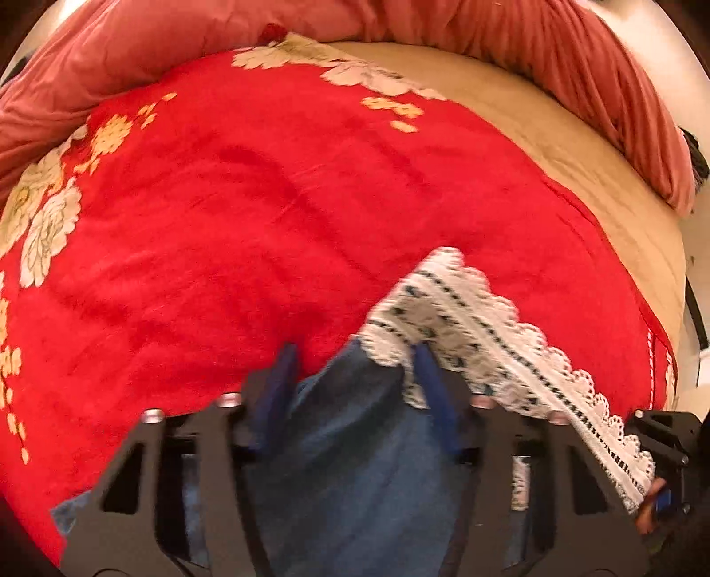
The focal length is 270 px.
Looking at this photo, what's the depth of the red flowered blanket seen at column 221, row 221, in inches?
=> The red flowered blanket seen at column 221, row 221 sits about 5.4in away.
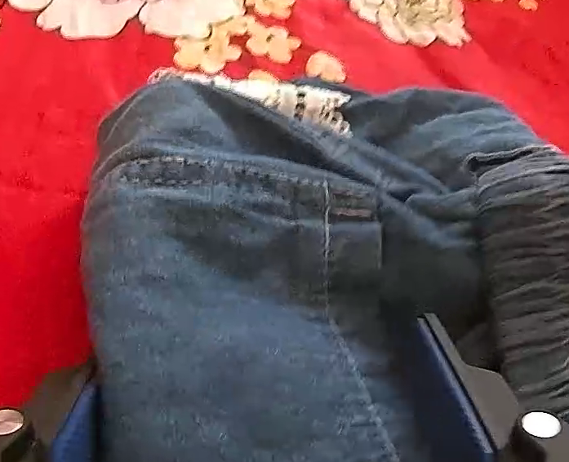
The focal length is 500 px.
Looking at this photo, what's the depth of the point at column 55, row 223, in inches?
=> The point at column 55, row 223 sits about 6.2in away.
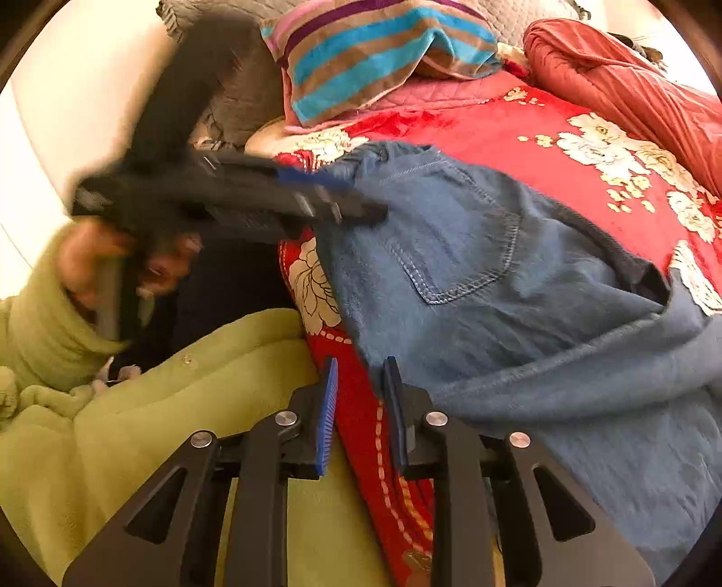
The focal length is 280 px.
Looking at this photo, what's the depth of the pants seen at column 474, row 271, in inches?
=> The pants seen at column 474, row 271 sits about 6.5in away.
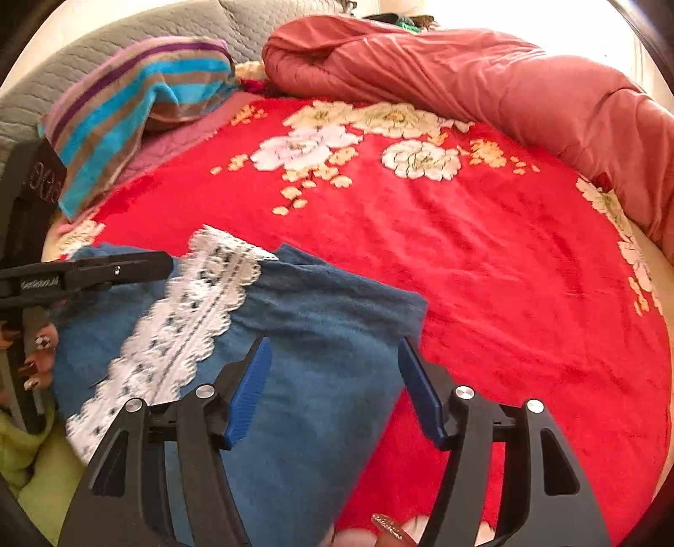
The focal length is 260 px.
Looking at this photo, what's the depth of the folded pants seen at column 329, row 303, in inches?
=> The folded pants seen at column 329, row 303 sits about 5.9in away.
